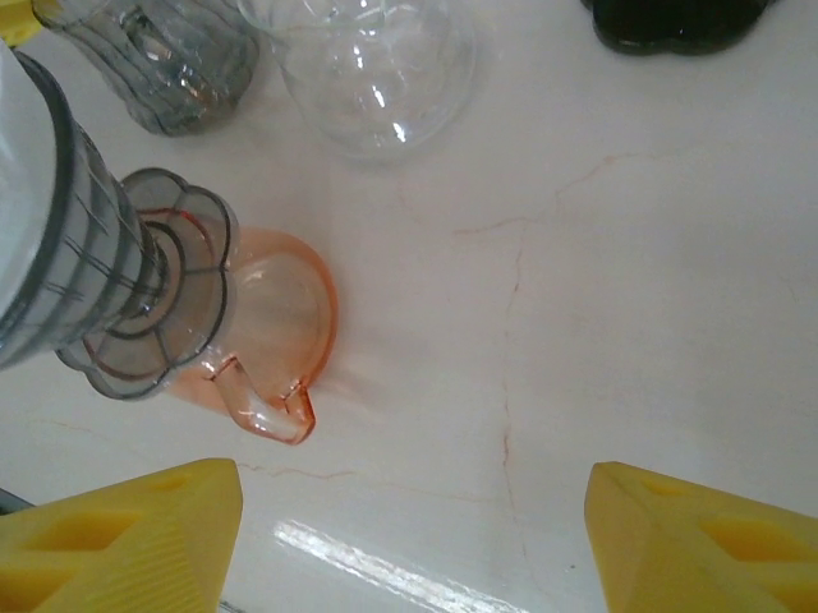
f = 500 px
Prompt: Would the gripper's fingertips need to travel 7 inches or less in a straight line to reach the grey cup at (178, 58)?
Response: No

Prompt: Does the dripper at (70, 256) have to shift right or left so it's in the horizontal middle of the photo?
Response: Right

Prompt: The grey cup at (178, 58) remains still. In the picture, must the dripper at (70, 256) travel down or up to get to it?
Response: Up

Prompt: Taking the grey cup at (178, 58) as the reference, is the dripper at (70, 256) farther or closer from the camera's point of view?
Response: Closer

